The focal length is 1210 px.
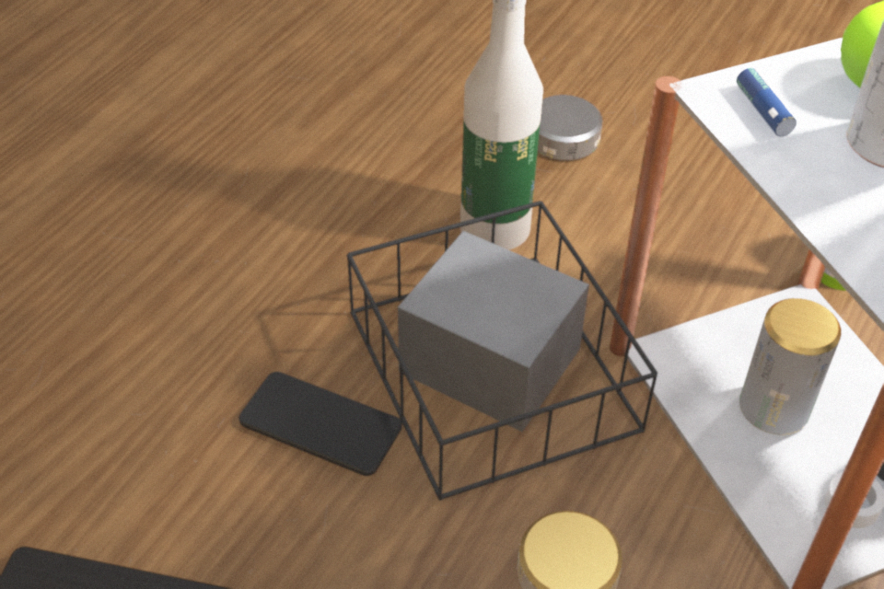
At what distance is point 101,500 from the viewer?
1.06 meters

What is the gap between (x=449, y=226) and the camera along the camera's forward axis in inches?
46.42

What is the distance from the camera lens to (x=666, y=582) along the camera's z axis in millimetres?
1013

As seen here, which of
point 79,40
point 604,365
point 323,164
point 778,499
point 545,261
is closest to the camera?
point 778,499

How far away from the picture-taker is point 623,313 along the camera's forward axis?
1.14 meters

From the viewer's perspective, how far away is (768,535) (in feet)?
3.41

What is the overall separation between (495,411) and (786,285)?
13.97 inches

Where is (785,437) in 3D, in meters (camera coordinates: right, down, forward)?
(0.317, 0.132, 1.109)

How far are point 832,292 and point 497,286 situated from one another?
14.79 inches

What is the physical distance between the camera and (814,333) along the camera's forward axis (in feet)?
3.39

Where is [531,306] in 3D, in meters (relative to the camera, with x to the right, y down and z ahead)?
(0.082, 0.010, 1.097)

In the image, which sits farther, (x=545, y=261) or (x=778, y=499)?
(x=545, y=261)

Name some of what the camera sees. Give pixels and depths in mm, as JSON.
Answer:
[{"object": "battery", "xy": [766, 101], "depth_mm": 913}]

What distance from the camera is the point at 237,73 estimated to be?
1.49m

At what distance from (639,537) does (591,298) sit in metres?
0.28

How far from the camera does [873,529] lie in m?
1.04

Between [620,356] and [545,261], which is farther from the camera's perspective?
[545,261]

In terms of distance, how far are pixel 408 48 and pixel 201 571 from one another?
764mm
